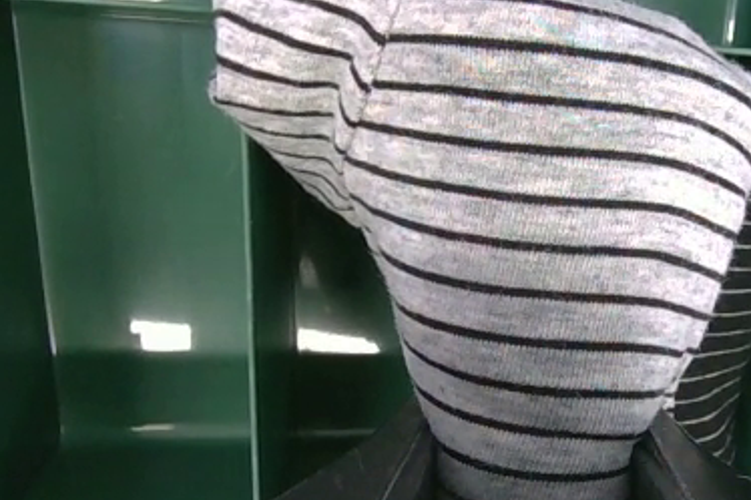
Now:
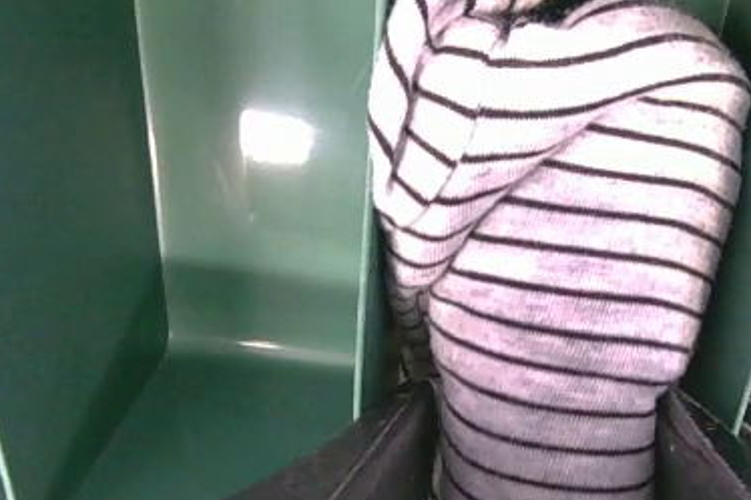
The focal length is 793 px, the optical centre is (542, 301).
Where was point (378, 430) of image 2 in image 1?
on the gripper
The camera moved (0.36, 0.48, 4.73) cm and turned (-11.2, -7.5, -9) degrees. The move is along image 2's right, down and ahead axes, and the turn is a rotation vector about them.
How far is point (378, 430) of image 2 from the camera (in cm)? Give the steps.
Same point in image 1: it moves with the camera, so can't triangulate
Estimated depth ~ 11.4 cm
